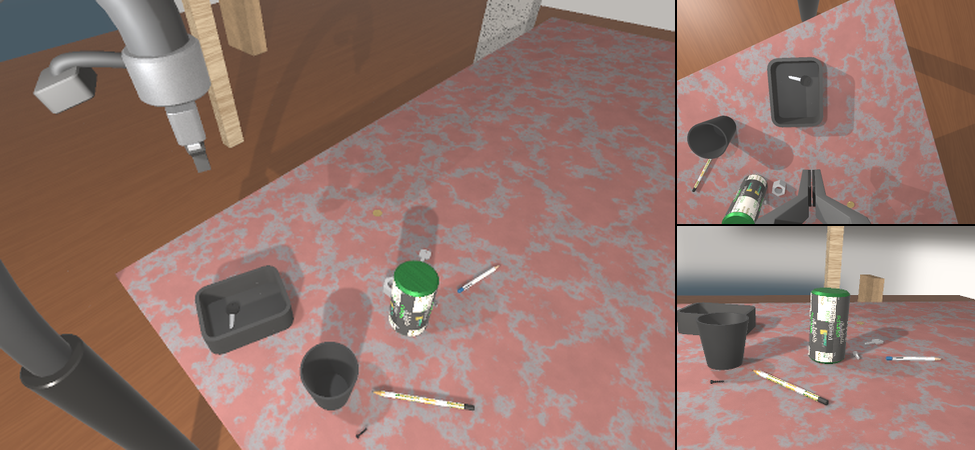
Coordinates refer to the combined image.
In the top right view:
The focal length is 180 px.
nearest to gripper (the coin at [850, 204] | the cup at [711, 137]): the cup
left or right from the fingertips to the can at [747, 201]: left
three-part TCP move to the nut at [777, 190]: left 8.5 centimeters, down 25.3 centimeters, forward 28.6 centimeters
